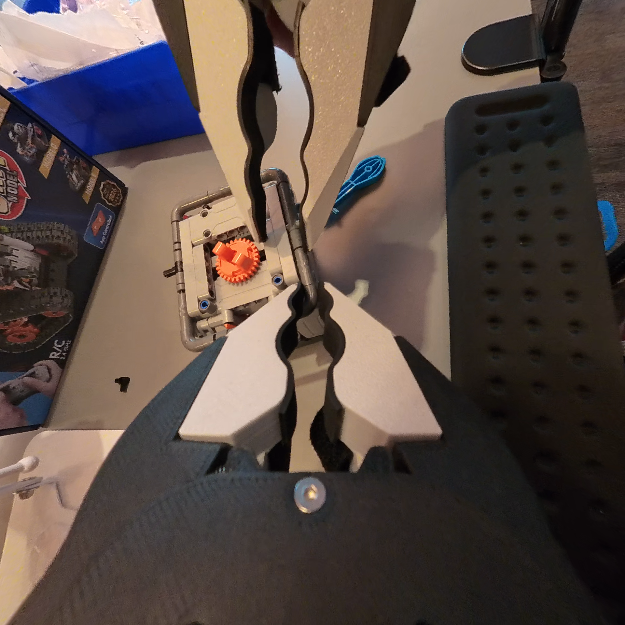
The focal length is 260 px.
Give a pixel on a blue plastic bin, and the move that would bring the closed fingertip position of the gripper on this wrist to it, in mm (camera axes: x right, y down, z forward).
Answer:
[111, 101], offset (-238, -234, 159)

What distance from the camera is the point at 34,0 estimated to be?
0.362m

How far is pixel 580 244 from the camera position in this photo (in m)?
0.187

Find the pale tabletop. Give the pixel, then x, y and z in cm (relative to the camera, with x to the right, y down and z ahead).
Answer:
[135,338], at (-20.2, 2.9, 29.9)

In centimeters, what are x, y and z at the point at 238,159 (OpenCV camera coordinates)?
(-3.4, -7.1, 12.2)

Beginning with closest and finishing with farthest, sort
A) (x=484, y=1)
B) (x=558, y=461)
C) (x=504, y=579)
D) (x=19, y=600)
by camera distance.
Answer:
(x=504, y=579) < (x=558, y=461) < (x=19, y=600) < (x=484, y=1)

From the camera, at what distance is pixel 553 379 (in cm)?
17.3

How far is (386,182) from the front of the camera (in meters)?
0.263

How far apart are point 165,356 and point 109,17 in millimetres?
353

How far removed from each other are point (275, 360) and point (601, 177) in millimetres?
1640

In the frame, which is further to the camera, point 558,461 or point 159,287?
point 159,287

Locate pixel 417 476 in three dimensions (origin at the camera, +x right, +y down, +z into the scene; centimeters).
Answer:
(2.2, 3.5, 5.5)

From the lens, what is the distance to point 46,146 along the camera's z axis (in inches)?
10.81

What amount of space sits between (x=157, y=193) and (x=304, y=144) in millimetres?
322

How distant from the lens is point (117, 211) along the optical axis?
0.353 metres

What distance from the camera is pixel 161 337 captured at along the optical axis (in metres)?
0.289

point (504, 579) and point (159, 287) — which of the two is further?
point (159, 287)

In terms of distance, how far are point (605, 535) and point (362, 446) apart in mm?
197

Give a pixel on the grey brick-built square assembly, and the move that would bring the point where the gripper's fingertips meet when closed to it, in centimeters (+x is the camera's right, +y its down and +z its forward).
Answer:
[245,294], offset (-4.1, 0.5, 0.8)

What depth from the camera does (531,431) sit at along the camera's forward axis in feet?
0.558

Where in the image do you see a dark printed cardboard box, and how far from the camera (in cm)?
(50, 257), 28.9 cm
